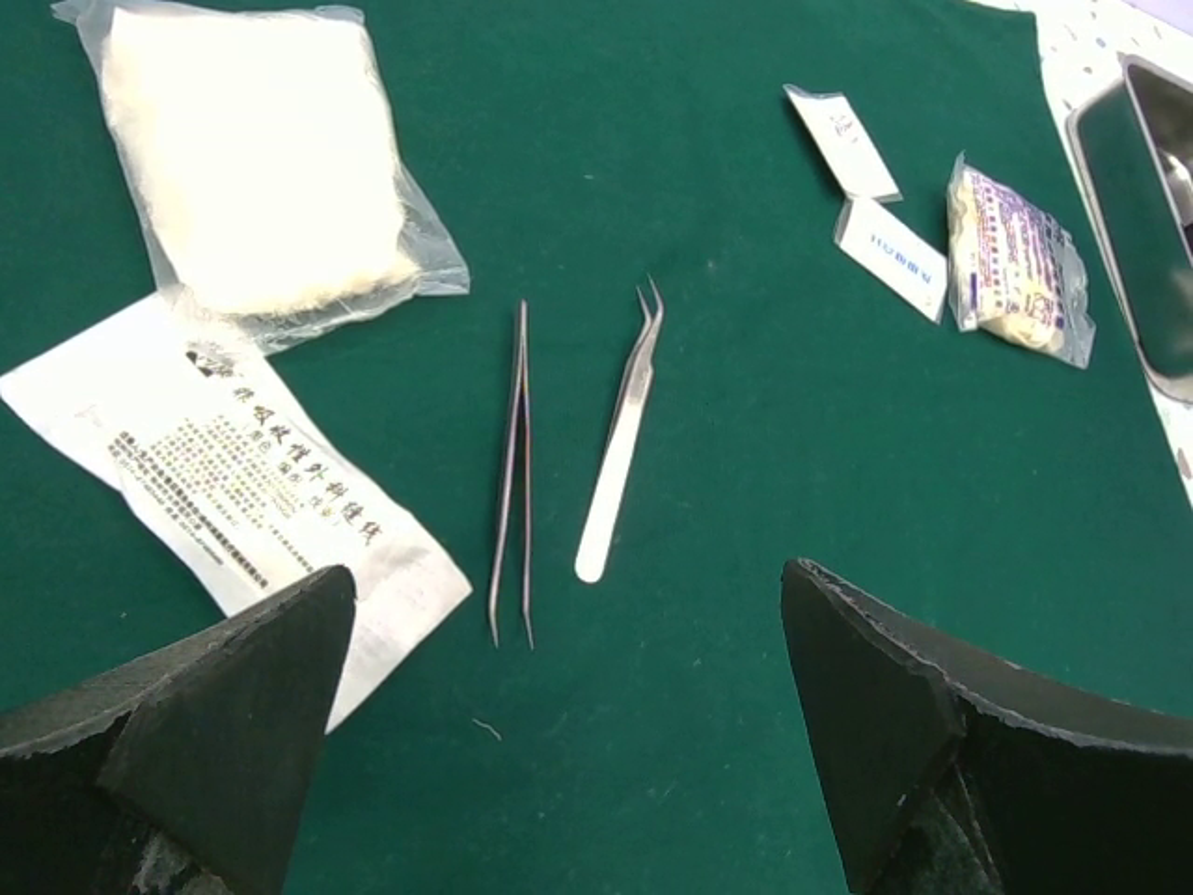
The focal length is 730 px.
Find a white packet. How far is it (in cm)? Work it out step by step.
Location: (284, 213)
Endpoints: (133, 195), (386, 100)
Size in the image = sqrt((386 - 133)^2 + (195 - 100)^2) = 270 px
Physical size: about 8.8 cm
Distance from the camera = focal length * physical size / size in the image = 730 * 8.8 / 270 = 23.8 cm
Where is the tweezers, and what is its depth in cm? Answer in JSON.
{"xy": [640, 368], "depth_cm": 27.6}
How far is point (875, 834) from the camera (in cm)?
10.1
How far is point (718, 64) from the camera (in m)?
0.360
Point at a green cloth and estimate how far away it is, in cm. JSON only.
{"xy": [593, 144], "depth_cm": 30.8}
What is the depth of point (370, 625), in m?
0.207
